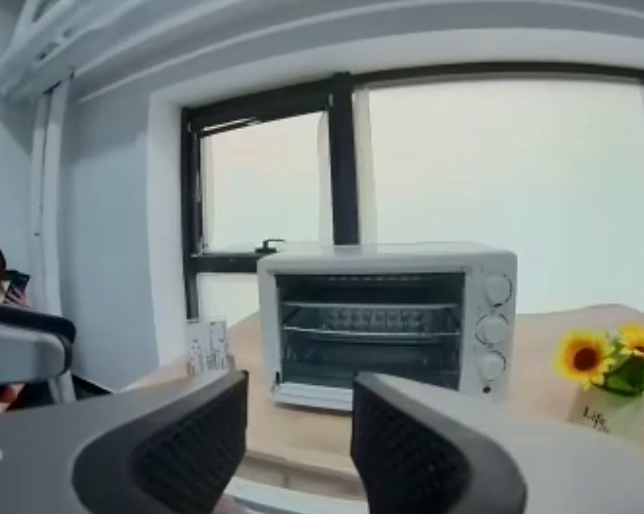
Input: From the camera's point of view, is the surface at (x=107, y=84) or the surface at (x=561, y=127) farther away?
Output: surface at (x=107, y=84)
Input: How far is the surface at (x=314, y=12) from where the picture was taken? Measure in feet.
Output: 3.2
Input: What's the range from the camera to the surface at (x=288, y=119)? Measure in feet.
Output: 4.5
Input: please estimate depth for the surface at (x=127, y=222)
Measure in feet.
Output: 4.2
